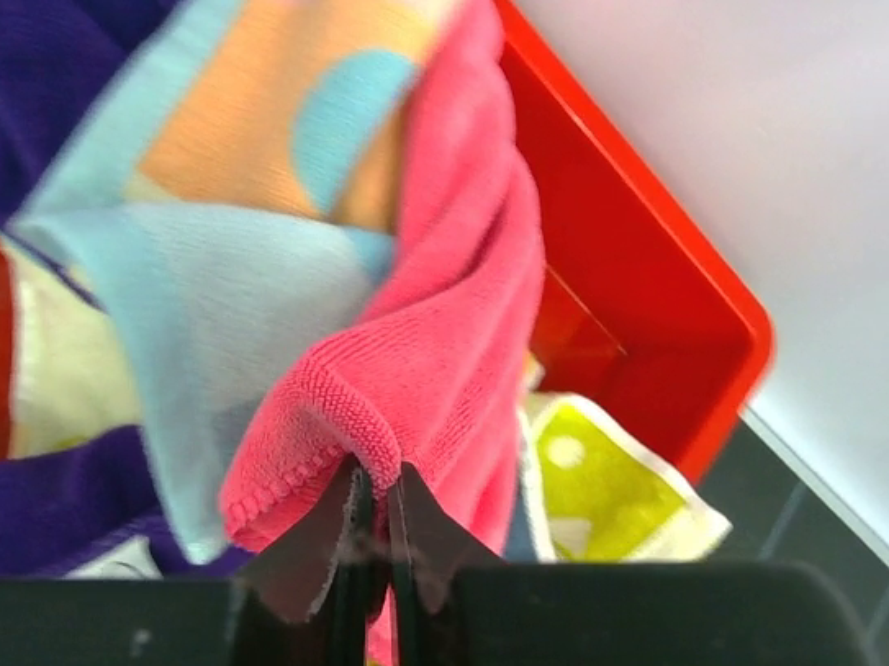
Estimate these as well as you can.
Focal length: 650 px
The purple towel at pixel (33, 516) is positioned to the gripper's left.
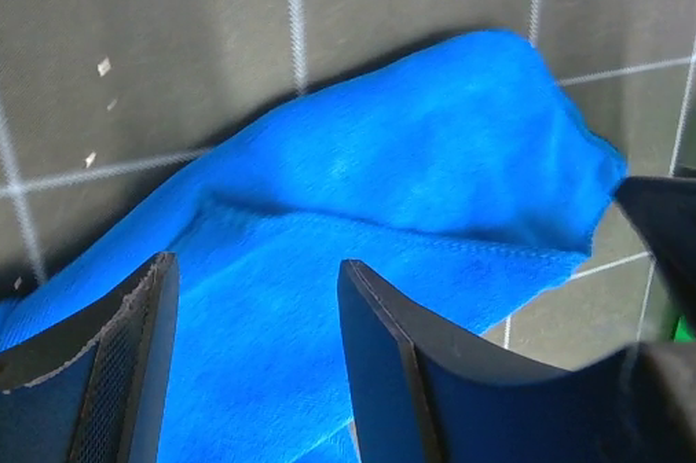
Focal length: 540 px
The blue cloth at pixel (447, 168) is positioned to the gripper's right.
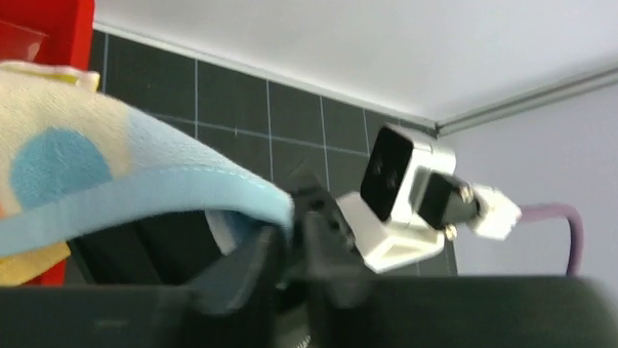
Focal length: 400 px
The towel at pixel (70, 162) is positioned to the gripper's left.
